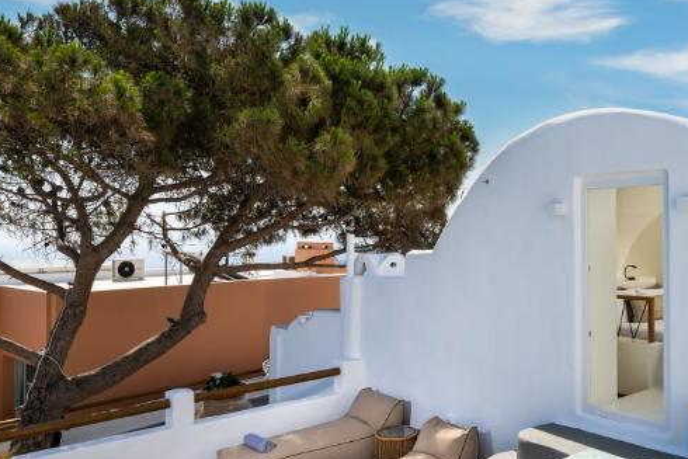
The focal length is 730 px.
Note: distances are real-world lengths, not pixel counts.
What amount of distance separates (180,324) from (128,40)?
423cm

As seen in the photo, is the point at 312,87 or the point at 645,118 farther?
the point at 312,87

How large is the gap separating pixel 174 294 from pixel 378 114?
332 inches

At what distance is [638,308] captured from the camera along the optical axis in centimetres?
982

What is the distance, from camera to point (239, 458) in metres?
8.23

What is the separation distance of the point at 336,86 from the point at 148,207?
3536 millimetres

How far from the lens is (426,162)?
37.5 ft

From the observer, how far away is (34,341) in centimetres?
1559

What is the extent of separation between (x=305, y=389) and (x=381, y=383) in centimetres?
200

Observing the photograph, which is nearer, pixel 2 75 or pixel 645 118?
pixel 645 118

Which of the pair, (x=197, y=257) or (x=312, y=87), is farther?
(x=197, y=257)

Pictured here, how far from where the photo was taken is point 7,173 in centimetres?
1051

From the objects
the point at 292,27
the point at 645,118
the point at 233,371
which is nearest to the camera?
the point at 645,118

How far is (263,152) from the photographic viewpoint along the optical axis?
31.1 feet

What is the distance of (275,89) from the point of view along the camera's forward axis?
9.92 meters

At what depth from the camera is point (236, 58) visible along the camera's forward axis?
9963 millimetres

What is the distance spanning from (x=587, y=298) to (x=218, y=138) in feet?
16.7

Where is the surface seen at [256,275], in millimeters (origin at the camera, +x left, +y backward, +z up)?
(2209, -19900, -1213)

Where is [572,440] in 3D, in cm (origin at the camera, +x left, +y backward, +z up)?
(-218, -673, -202)

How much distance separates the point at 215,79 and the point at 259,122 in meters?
1.24

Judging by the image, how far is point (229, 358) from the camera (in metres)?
17.5

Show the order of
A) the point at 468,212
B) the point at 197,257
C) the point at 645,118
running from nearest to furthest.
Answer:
the point at 645,118, the point at 468,212, the point at 197,257

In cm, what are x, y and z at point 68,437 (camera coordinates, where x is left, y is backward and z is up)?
(472, -1388, -364)
